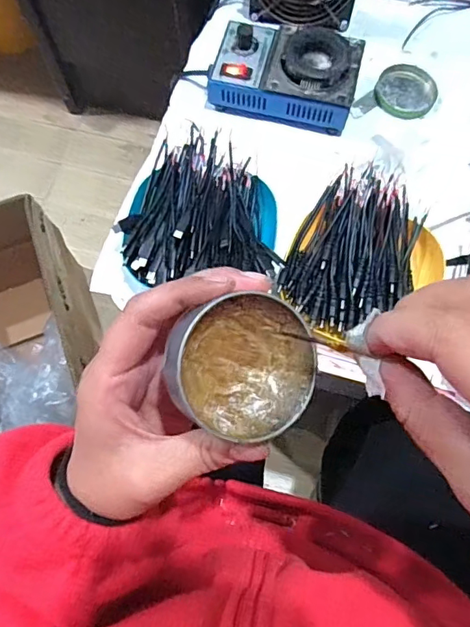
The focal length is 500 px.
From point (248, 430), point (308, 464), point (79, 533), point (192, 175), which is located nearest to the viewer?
point (248, 430)

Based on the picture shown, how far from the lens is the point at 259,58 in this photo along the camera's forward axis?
1.706 feet

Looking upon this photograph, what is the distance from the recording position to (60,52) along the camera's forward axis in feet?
3.422

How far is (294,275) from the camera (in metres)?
0.440

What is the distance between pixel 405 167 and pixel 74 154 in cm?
86.6

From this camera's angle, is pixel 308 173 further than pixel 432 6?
No

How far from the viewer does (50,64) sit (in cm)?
108.6

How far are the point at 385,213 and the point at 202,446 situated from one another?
31.4 cm

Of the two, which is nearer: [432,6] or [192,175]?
[192,175]

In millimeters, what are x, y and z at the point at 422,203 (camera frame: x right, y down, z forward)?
(175, -103, 467)

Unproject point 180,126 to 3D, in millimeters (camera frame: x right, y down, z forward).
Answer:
(-54, -184, 491)

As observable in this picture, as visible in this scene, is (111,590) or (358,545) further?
(358,545)

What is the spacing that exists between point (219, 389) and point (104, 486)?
0.075 meters

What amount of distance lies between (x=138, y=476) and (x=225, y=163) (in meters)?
0.331

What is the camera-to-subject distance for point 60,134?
1.166 meters

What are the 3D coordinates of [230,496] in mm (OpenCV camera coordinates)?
(-4, 171, 463)

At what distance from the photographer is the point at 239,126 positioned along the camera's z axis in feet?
1.617

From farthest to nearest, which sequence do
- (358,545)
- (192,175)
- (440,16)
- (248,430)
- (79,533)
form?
(440,16)
(192,175)
(358,545)
(79,533)
(248,430)

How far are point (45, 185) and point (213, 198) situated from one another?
0.789 metres

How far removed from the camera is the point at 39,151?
1.135 m

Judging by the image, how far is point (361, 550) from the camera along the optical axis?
1.371 feet

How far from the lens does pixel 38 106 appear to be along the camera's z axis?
1221 mm

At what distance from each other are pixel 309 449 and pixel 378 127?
0.595 meters
